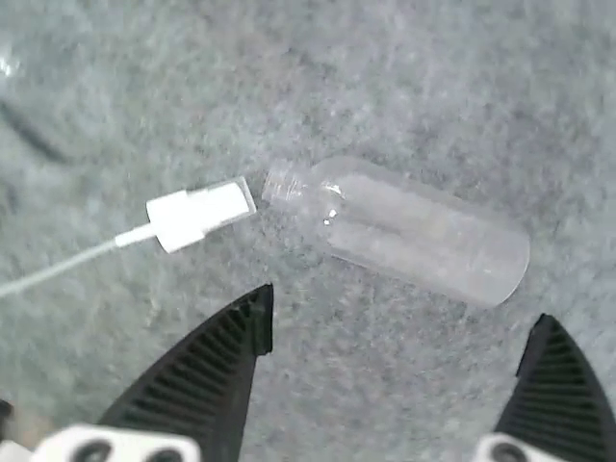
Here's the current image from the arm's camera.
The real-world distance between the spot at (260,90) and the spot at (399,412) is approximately 17.8 centimeters.
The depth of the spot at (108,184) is 18.5 centimeters.
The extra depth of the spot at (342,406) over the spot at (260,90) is 4.7 centimeters.
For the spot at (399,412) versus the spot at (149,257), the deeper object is the spot at (399,412).
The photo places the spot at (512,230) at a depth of 21.3 centimeters.
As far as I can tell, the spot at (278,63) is 18.0 centimeters from the camera.
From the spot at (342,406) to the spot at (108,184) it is 15.7 centimeters.
